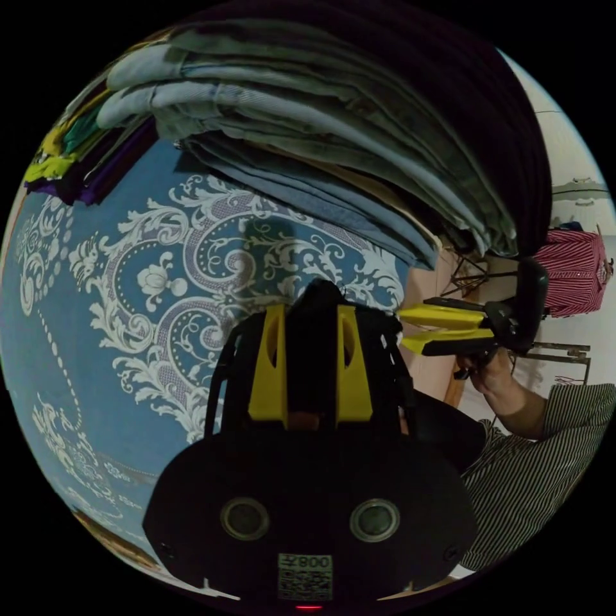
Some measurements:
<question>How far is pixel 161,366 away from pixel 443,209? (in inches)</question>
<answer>About 14.8 in</answer>
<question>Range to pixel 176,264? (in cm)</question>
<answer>About 18.3 cm</answer>
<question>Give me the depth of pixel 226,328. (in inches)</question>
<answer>About 8.2 in</answer>
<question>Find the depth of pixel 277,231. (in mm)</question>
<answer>About 231 mm</answer>
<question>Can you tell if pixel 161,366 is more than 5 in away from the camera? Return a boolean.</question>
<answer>True</answer>
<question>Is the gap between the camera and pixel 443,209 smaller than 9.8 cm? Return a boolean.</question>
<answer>False</answer>
